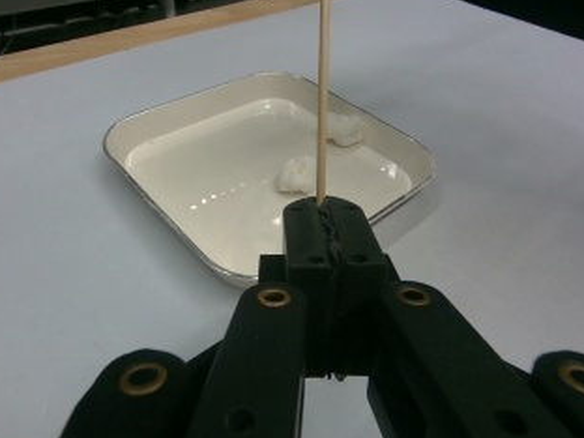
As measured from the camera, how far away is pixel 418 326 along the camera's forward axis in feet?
0.21

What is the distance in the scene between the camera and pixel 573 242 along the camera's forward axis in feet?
0.73

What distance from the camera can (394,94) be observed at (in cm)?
32.6

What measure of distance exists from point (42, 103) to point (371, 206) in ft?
0.79

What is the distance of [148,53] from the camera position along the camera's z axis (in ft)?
1.14

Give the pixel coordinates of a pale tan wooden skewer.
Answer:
(324, 98)

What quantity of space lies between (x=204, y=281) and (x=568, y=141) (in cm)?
27.6

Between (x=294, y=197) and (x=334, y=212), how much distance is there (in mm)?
133

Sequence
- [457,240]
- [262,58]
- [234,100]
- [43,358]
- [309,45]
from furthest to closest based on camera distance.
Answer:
[309,45] > [262,58] > [234,100] > [457,240] > [43,358]

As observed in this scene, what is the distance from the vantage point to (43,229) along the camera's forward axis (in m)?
0.20

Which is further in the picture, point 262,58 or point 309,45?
point 309,45

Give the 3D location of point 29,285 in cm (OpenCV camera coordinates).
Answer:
(-11.8, 3.0, 17.8)

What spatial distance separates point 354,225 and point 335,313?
21mm

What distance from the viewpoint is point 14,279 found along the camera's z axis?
0.18 m

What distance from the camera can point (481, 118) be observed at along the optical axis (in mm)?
309

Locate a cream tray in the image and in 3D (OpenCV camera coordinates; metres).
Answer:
(167, 135), at (-0.081, -0.054, 0.261)

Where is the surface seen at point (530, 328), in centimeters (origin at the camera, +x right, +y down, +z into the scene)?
(10.6, 4.9, 18.2)

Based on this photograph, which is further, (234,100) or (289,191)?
(234,100)

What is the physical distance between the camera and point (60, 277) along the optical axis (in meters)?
0.18
